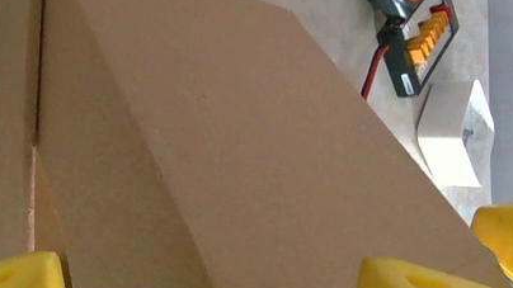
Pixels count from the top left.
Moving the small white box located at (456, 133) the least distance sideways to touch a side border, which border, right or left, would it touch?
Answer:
Right.
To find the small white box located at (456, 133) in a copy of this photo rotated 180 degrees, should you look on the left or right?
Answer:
Left.
